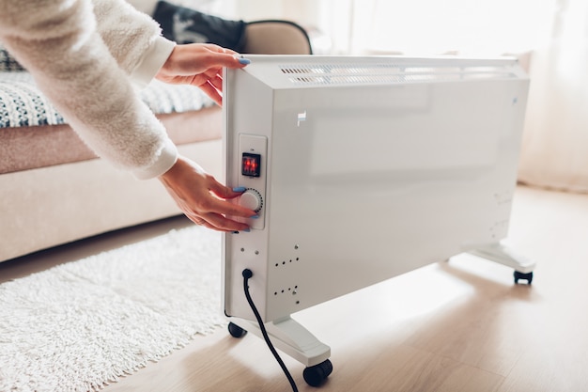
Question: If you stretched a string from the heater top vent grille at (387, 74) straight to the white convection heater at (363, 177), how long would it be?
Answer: Roughly 0.22 m.

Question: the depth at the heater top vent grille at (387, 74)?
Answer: The depth is 1.65 m.

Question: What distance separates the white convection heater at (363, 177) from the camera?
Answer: 1.64 m.

